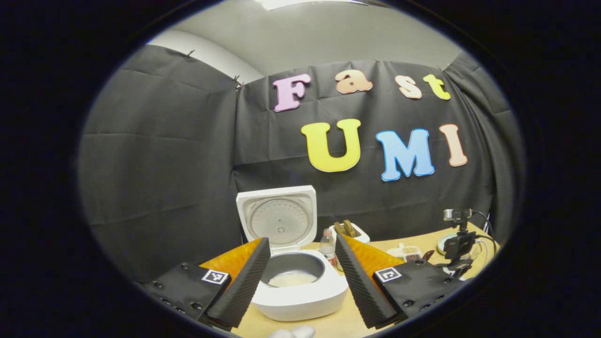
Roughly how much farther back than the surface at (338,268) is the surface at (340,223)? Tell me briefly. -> Something like 31.4 cm.
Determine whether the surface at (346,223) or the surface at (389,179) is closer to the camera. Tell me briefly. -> The surface at (346,223), I think.
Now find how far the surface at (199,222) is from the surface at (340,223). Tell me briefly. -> About 82.4 cm.
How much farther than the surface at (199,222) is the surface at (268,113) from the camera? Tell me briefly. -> About 31.4 cm further away.
